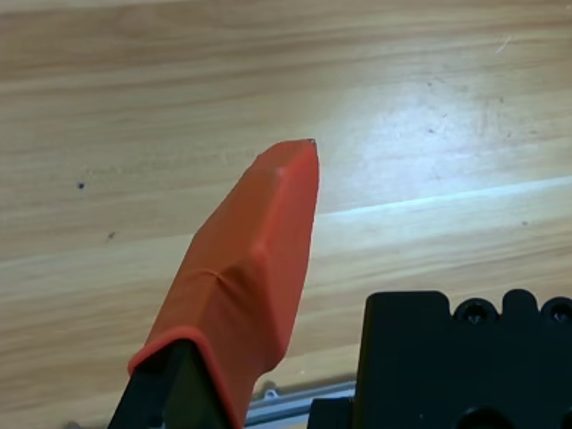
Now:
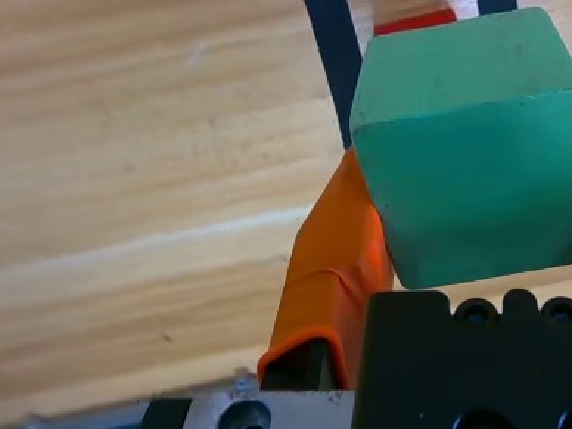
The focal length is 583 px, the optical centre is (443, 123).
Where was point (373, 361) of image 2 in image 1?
on the gripper
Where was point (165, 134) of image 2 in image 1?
[466, 106]
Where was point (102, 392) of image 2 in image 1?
[340, 363]
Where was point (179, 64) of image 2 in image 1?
[490, 50]
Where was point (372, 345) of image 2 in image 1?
on the gripper
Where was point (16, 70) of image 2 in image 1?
[375, 40]
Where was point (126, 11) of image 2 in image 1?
[465, 6]
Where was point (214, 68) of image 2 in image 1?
[513, 57]
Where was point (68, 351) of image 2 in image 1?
[325, 312]
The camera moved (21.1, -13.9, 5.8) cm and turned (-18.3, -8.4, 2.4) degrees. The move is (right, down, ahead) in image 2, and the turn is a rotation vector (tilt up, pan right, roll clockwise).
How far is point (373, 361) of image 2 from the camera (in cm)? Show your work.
Same point in image 1: it moves with the camera, so can't triangulate
Depth by eye ≈ 7.2 cm
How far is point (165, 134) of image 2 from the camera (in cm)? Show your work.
Same point in image 1: (466, 106)
Lens distortion: small
With the camera's turn undone = (466, 106) rotated by (18.3, 8.4, -2.4) degrees = (553, -94)
Parallax in x = 553 − 165 = 388 px
Pixels from centre = 553 − 443 = 110 px
Depth = (focal length × move right − pixels from centre × move ahead) / parallax = (583 × 21.1 − 110 × 5.8) / 388 = (12301.3 − 638) / 388 = 11663.3 / 388 = 30.1 cm
